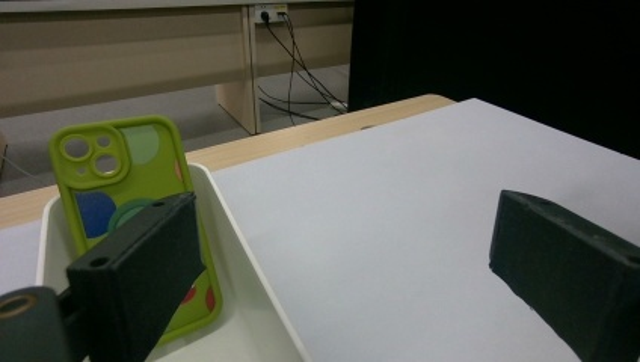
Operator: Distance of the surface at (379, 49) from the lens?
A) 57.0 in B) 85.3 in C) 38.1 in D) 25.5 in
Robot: A
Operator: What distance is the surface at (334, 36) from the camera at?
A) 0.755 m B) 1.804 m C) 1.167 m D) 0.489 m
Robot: B
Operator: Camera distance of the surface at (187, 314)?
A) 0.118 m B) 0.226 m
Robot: B
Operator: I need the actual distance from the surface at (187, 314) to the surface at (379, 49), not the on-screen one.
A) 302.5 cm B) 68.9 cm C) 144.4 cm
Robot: C
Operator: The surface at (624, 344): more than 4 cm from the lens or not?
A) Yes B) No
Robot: A
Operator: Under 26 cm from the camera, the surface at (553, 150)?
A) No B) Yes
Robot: A
